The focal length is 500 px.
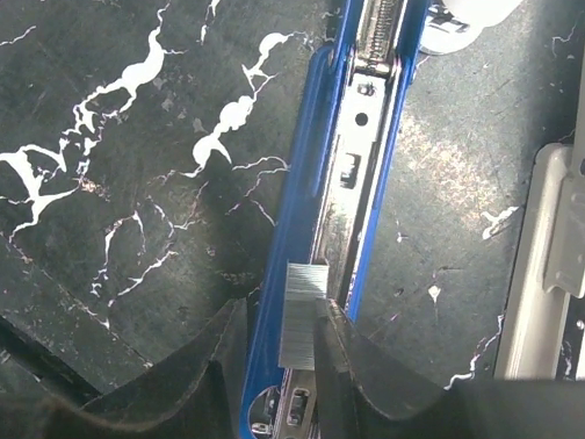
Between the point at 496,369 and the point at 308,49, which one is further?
the point at 496,369

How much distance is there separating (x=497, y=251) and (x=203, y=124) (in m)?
0.12

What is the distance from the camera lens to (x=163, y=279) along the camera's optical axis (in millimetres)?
184

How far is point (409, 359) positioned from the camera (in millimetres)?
193

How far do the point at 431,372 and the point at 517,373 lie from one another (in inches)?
1.23

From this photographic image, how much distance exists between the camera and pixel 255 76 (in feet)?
0.56

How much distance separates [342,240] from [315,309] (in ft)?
0.09

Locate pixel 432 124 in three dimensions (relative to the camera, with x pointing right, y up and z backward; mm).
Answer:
(49, 33, -177)

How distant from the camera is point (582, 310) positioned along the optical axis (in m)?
0.17

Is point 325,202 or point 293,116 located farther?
point 293,116

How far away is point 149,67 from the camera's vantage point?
17.0cm

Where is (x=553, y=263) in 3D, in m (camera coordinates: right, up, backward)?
(0.091, -0.015, -0.176)

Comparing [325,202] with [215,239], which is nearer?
[325,202]

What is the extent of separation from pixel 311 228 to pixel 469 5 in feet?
0.24

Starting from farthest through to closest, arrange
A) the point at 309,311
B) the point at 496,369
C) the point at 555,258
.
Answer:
the point at 496,369, the point at 555,258, the point at 309,311

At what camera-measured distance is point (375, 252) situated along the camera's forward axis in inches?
7.28

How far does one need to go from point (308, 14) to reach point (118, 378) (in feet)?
0.53

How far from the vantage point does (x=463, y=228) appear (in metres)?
0.18

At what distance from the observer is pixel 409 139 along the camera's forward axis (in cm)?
17.7

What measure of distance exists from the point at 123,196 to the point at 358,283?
8.7cm

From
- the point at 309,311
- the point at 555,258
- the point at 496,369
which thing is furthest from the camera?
the point at 496,369

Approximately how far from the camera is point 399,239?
0.604 feet

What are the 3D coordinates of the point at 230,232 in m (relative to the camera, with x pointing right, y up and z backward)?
(-0.022, -0.005, -0.182)
